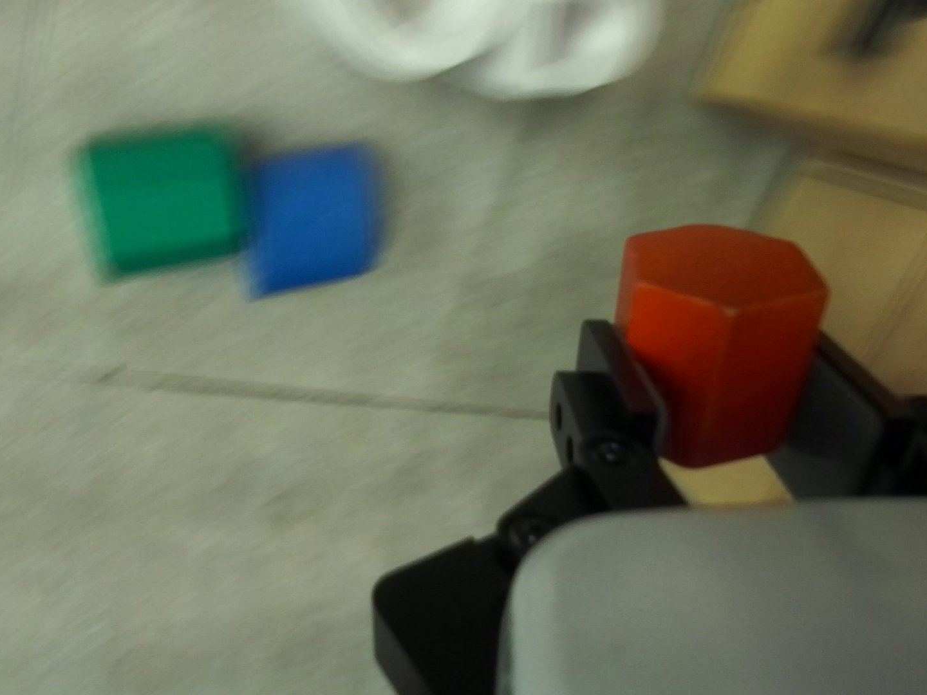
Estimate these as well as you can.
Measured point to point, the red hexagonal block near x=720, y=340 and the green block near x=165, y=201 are 14 cm apart.
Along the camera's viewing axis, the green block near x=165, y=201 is 19 cm out.
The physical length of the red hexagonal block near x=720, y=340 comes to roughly 5 cm.
